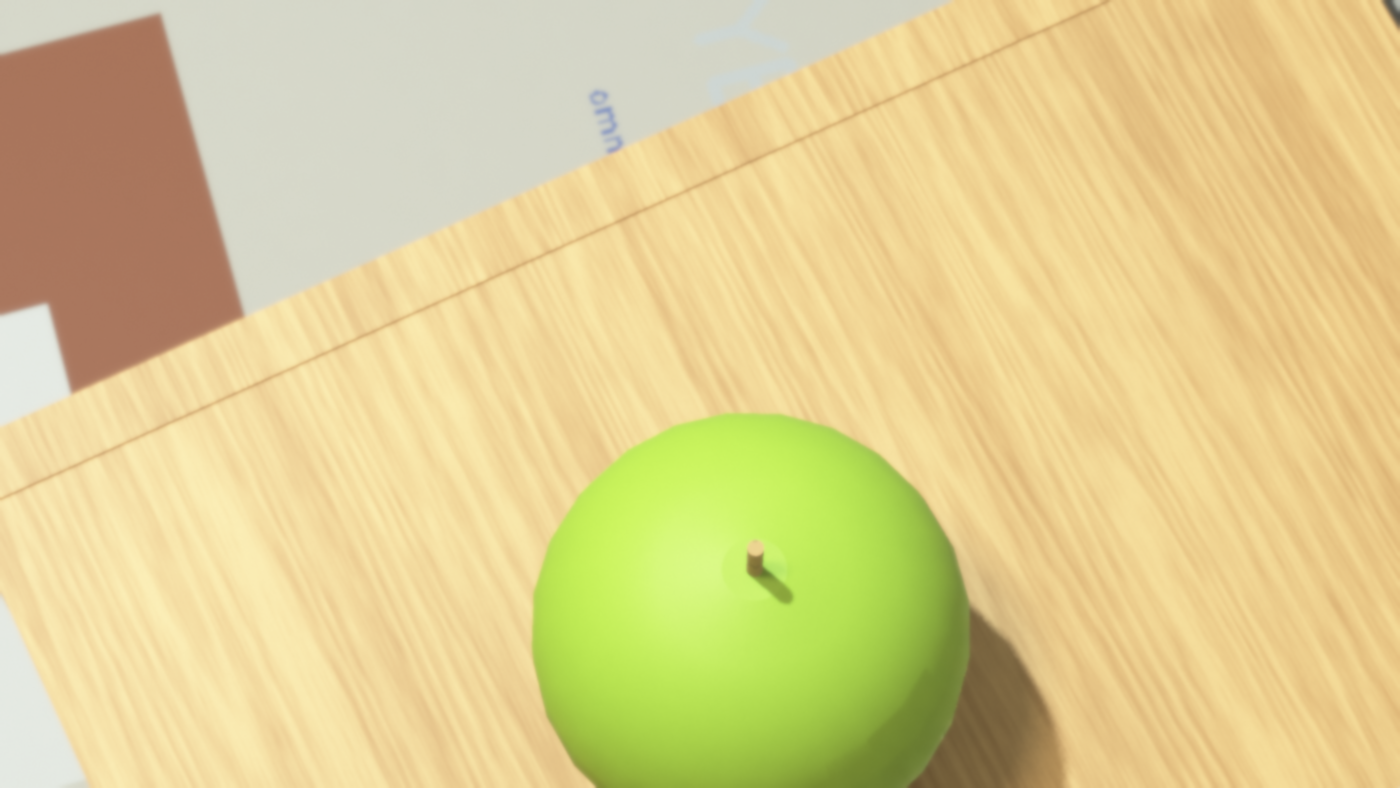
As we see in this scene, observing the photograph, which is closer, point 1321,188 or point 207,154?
point 1321,188

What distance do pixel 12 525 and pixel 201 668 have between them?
4.0 cm

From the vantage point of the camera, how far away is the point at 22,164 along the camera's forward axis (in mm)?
1224

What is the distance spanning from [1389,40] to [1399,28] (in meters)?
0.510

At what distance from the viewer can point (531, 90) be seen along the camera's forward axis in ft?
4.046

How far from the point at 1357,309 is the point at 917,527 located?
0.359ft

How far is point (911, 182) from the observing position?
2.340ft

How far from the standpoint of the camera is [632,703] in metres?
0.625

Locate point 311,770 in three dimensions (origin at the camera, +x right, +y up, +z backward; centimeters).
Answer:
(-6.3, -6.1, -67.7)

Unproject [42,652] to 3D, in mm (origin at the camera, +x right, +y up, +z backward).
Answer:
(-107, -42, -683)

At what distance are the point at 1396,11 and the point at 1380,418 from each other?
21.52 inches

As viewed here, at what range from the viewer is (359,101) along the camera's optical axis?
4.041ft

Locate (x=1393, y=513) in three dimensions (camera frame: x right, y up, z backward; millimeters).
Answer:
(115, -20, -693)

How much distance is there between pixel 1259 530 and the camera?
69.2cm

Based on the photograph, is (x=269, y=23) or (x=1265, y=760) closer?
(x=1265, y=760)

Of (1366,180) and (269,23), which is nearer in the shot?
(1366,180)

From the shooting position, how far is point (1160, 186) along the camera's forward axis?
2.341 ft

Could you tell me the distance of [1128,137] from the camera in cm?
71.7

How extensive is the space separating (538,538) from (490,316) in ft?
0.132

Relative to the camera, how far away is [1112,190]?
2.340 ft
